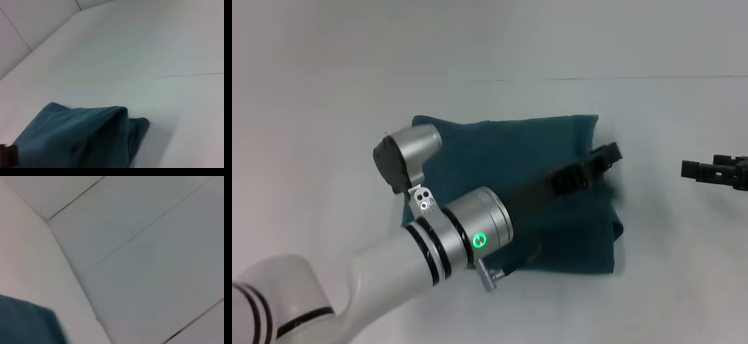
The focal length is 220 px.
- 3D distance between point (39, 36) and point (156, 14): 575 mm
- point (206, 26) camera depth: 510 mm
- viewer distance to point (5, 91): 759 mm
- closest to lens, point (160, 28) or point (39, 36): point (160, 28)
- farther one between point (3, 102) and point (142, 100): point (3, 102)
- camera range to point (156, 14): 702 mm
